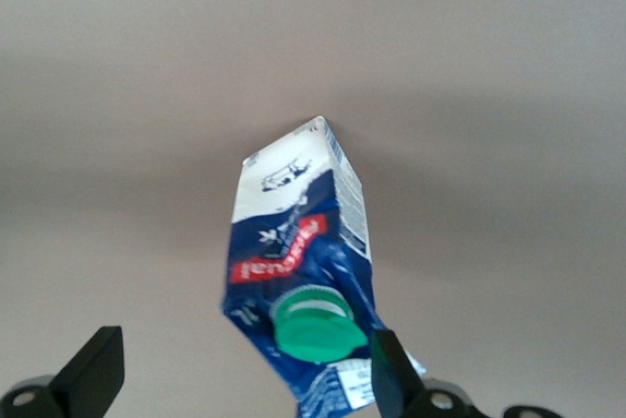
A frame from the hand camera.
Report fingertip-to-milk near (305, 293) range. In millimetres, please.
30 millimetres

